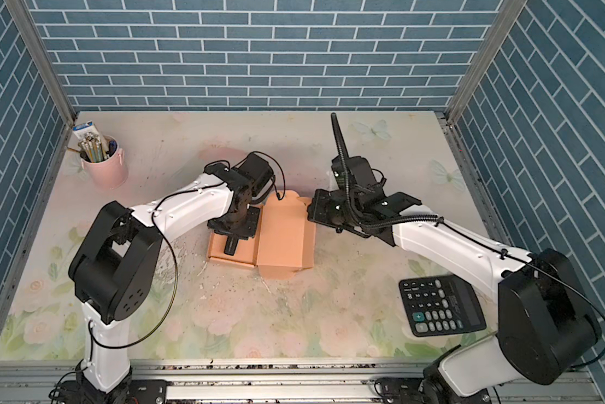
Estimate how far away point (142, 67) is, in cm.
114.0
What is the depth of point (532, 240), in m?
0.936
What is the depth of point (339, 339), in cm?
83.0
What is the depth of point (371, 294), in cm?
88.7
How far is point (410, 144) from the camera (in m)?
1.192
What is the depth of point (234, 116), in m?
1.239
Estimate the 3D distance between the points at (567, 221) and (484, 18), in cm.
52.3
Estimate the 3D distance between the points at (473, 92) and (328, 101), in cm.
41.6
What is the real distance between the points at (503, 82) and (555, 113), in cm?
20.7
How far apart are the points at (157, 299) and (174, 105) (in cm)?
59.5
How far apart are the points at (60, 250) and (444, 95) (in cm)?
115.4
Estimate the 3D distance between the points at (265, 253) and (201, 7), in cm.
61.2
